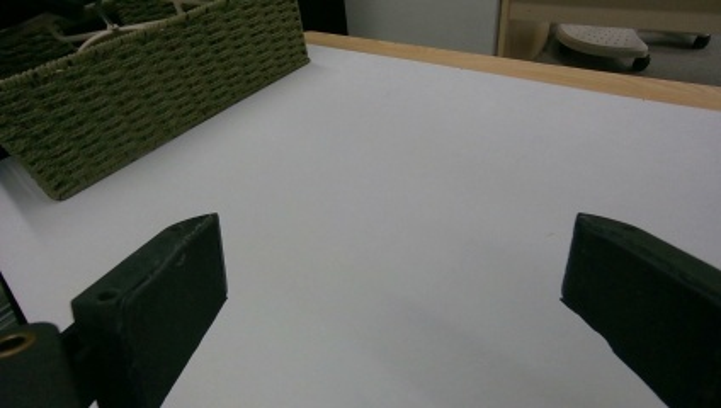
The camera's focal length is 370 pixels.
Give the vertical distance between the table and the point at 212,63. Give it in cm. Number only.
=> 6.1
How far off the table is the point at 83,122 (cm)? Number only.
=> 6.2
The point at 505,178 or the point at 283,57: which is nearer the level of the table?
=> point at 505,178
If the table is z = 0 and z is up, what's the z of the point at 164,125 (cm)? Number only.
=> 2.2
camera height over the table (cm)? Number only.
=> 21.1
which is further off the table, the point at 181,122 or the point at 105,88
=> point at 105,88
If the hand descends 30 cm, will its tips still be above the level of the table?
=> No.
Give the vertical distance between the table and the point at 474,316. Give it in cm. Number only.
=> 0.0
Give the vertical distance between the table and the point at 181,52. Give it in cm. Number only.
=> 8.6
